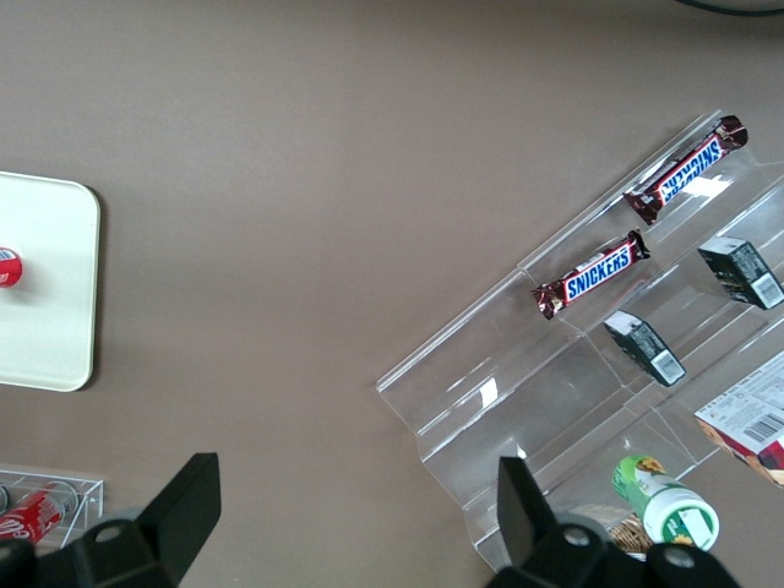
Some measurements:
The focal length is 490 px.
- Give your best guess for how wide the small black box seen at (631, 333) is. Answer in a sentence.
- I'd put it at 3.5 cm.
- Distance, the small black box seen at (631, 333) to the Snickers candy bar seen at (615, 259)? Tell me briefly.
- Around 9.8 cm.
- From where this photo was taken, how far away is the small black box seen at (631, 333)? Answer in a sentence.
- I'd estimate 46.6 cm.
